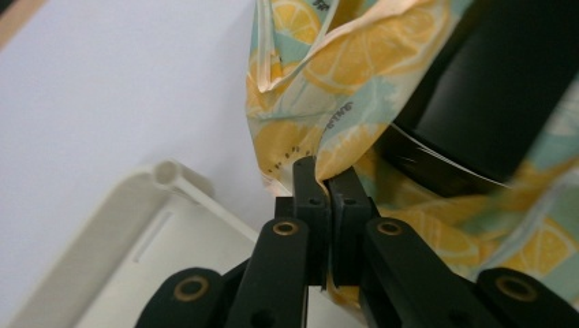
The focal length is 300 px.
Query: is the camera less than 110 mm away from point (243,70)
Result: Nope.
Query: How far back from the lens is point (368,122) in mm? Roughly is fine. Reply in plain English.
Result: 90 mm from the camera.
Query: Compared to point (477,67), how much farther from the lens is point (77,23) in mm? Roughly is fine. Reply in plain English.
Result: It's 139 mm deeper.
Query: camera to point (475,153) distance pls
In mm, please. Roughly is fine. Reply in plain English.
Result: 106 mm or so.
